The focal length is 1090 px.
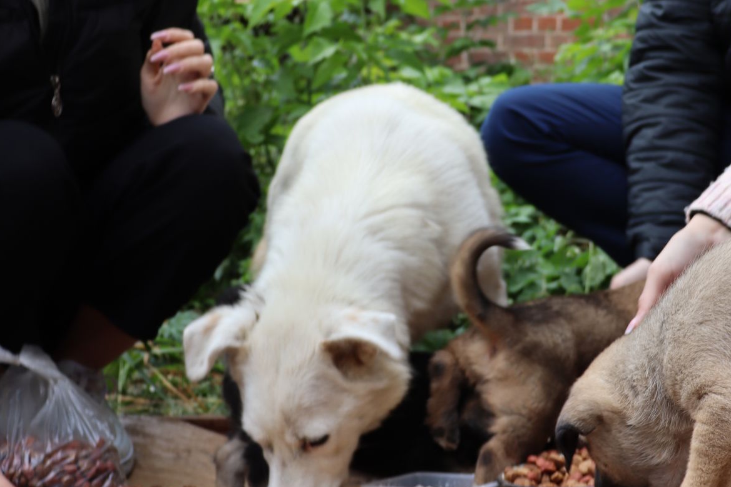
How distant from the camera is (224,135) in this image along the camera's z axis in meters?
3.68

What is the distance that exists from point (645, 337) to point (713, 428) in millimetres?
347

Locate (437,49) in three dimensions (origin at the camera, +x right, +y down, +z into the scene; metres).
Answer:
(0.56, -1.52, 8.49)

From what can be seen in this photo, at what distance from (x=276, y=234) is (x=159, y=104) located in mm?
620

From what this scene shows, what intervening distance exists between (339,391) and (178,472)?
79 centimetres

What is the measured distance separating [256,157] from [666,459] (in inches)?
172

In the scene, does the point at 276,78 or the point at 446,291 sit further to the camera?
the point at 276,78

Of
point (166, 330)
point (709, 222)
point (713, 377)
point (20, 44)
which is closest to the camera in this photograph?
point (713, 377)

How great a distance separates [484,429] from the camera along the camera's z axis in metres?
3.27

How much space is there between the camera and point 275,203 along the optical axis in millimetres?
4605

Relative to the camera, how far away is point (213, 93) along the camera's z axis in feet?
12.3

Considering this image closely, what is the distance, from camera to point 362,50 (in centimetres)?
578

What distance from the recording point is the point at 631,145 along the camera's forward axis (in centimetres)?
361

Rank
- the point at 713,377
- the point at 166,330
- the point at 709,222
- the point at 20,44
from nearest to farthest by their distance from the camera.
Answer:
1. the point at 713,377
2. the point at 709,222
3. the point at 20,44
4. the point at 166,330

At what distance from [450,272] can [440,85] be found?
318 centimetres

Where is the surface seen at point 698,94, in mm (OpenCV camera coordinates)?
(1096, -491, 3512)

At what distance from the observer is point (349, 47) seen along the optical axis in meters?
5.74

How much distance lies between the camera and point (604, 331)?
349 centimetres

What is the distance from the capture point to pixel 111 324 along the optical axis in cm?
374

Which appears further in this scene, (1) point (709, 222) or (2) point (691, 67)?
(2) point (691, 67)

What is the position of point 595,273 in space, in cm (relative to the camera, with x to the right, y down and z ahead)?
(111, 15, 521)

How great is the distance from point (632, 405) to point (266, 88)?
4194 millimetres
